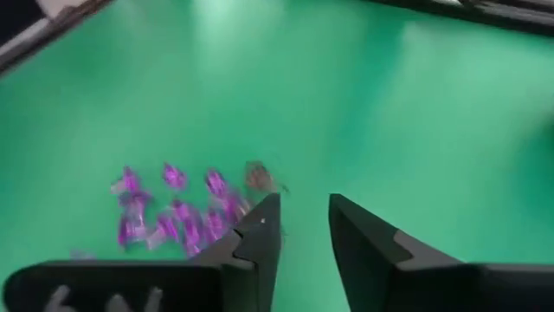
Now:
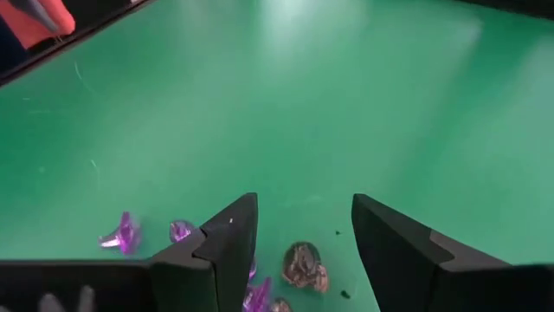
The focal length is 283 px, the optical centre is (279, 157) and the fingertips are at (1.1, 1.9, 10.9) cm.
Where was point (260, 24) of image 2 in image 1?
[196, 24]
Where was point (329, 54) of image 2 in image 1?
[258, 45]
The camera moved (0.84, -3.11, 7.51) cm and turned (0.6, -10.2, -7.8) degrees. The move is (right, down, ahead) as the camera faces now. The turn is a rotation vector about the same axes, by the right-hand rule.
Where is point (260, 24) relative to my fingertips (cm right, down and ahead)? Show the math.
In image 1: (196, 24)
Lens distortion: small, but the shift is too small to rely on once the turn is undone
Depth ≈ 28.6 cm
Right of the camera = (x - centre x) × depth / focal length = (260 - 279) × 28.6 / 283 = -1.9 cm
Down from the camera = (y - centre y) × depth / focal length = (24 - 157) × 28.6 / 283 = -13.4 cm
From the fingertips = (right, down, depth) - fingertips = (-1.9, -13.4, 28.6) - (1.1, 1.9, 10.9) = (-3.0, -15.3, 17.7) cm
If I closed now, would that point be between the fingertips? no
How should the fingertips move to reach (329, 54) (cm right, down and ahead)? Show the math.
In image 1: (258, 45)
Lens distortion: small
With the camera's turn undone = (258, 45) rotated by (-0.6, 10.2, 7.8) degrees = (324, 49)
Shift in x = 324 - 329 = -5 px, too small to triangulate
Depth ≈ 25.3 cm
Right of the camera = (x - centre x) × depth / focal length = (329 - 279) × 25.3 / 283 = 4.5 cm
Down from the camera = (y - centre y) × depth / focal length = (54 - 157) × 25.3 / 283 = -9.2 cm
From the fingertips = (right, down, depth) - fingertips = (4.5, -9.2, 25.3) - (1.1, 1.9, 10.9) = (3.4, -11.1, 14.4) cm
If I closed now, would that point be between the fingertips? no
